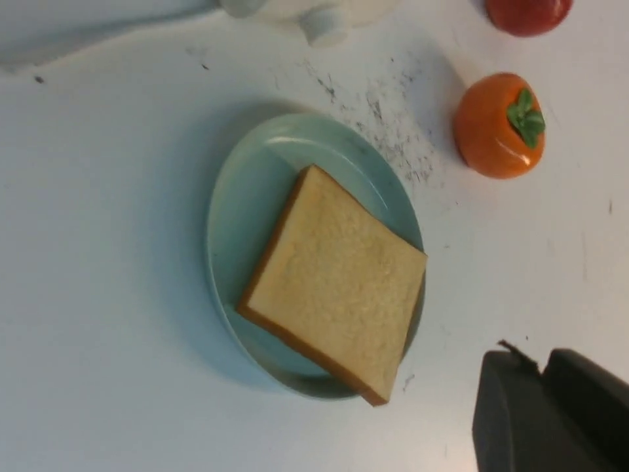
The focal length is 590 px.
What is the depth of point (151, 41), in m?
0.347
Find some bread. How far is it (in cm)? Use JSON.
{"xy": [329, 295], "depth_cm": 36.7}
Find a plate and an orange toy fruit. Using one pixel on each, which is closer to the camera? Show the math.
Plate: pixel (295, 141), depth ≈ 39.7 cm
Orange toy fruit: pixel (498, 118), depth ≈ 47.4 cm
Comparison: 39.7 < 47.4
Answer: plate
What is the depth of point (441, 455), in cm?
44.6
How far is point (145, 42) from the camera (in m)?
0.345
